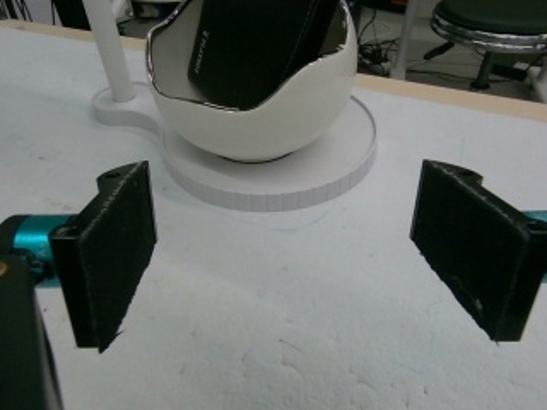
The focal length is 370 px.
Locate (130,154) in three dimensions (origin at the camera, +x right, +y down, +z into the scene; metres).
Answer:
(-0.114, -0.040, 0.290)

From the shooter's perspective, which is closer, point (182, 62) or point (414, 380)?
point (414, 380)

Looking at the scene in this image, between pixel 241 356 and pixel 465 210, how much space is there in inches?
4.84

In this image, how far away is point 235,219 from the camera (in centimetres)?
23.7

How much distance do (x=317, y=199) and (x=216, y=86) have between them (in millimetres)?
104

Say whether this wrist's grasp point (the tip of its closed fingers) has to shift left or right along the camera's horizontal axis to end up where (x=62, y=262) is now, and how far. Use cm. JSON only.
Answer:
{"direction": "left", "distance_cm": 4.4}

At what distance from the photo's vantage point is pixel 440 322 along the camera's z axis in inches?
7.30

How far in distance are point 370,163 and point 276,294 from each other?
12.4cm

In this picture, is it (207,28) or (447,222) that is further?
(207,28)

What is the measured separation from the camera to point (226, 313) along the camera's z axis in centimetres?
18.9

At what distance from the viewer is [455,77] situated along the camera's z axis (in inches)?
71.66

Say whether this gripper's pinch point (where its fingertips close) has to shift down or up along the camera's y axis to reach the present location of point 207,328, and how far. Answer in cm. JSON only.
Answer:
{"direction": "down", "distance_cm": 5.5}

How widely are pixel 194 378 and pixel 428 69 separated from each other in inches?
80.50

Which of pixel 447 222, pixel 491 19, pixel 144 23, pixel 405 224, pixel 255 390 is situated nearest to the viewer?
pixel 447 222

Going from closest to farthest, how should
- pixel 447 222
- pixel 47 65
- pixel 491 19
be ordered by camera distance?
pixel 447 222
pixel 47 65
pixel 491 19

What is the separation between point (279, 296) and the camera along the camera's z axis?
0.196 meters

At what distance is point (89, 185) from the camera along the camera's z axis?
26.3cm

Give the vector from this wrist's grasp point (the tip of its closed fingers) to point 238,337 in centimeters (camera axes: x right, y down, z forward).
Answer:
(-2.0, 5.8, 6.7)

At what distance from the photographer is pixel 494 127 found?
0.312 metres

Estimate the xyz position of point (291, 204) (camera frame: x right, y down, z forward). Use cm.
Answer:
(1.1, -0.1, 24.0)

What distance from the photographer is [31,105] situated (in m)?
0.353

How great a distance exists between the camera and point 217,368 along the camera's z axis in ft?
0.553

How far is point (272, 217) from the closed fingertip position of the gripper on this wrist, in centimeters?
12.5

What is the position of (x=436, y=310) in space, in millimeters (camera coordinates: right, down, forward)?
(82, 53, 190)

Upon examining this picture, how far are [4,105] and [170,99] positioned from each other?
26.1 centimetres

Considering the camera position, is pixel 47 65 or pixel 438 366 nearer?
pixel 438 366

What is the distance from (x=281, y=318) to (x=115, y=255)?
0.119 meters
